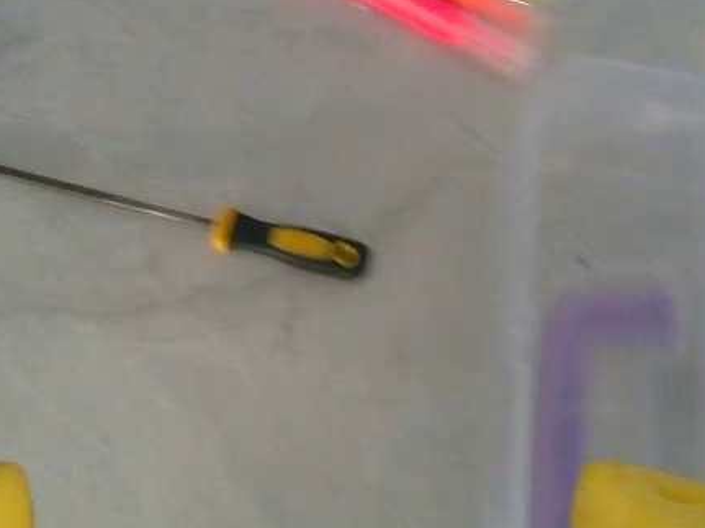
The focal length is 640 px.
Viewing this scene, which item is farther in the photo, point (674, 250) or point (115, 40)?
point (674, 250)

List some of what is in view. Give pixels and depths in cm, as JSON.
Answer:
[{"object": "screwdriver", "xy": [224, 226], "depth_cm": 24.1}]

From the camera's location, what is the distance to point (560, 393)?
0.262 meters

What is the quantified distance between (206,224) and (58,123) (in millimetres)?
74

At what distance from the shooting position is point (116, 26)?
26.2cm

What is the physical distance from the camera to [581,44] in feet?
0.974

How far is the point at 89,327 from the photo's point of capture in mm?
236

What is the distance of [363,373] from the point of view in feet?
0.822

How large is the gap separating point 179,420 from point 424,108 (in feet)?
0.534

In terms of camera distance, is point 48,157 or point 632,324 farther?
point 632,324

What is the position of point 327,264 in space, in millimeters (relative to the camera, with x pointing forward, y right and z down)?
(246, -10, 0)

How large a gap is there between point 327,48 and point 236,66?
4.0 centimetres

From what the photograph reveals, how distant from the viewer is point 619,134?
0.291 meters

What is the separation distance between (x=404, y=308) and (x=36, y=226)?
0.486 feet

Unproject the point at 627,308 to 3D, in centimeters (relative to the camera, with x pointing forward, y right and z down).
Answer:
(27.4, 11.3, 1.8)

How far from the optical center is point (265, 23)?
0.273m

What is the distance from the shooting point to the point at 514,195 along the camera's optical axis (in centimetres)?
27.6

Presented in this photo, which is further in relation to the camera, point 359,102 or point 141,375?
point 359,102
